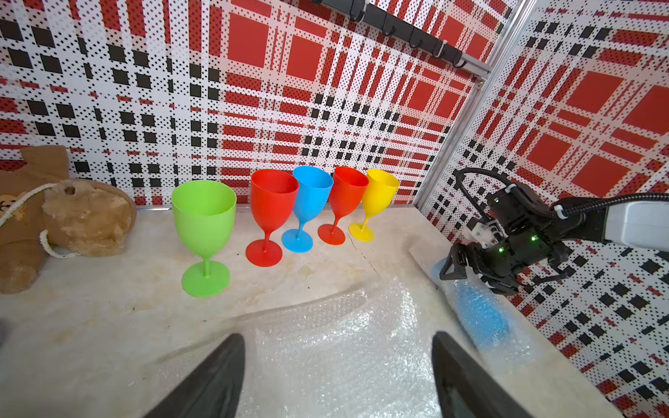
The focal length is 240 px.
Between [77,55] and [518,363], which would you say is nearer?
[77,55]

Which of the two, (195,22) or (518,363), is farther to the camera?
(518,363)

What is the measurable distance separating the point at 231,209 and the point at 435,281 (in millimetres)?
484

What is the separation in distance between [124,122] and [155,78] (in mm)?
101

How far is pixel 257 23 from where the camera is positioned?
1.453ft

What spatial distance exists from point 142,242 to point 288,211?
279 mm

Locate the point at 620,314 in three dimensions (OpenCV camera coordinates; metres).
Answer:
(0.611, 0.210, 0.507)

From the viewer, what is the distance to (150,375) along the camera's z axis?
0.307 meters

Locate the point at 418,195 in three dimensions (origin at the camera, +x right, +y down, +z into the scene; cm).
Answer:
(32.7, -4.9, 93.5)

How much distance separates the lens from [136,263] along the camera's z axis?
41.7 centimetres

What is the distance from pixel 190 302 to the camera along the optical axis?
0.393 meters

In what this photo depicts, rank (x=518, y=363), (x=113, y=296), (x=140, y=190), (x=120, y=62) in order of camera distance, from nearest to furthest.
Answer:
(x=113, y=296) → (x=120, y=62) → (x=518, y=363) → (x=140, y=190)

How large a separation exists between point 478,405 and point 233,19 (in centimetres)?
55.6

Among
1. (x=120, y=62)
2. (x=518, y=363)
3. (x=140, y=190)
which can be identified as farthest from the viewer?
(x=140, y=190)

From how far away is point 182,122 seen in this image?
49.4cm

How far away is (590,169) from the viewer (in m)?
0.544

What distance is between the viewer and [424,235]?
758 mm

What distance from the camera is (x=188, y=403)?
6.2cm

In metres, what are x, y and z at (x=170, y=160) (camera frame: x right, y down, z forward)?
(-0.357, -0.099, 0.530)

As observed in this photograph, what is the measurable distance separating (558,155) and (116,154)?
0.994 m

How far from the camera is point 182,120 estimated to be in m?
0.492

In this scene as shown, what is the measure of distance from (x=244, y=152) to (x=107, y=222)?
0.289 meters

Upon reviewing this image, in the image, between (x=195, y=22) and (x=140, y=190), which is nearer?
(x=195, y=22)
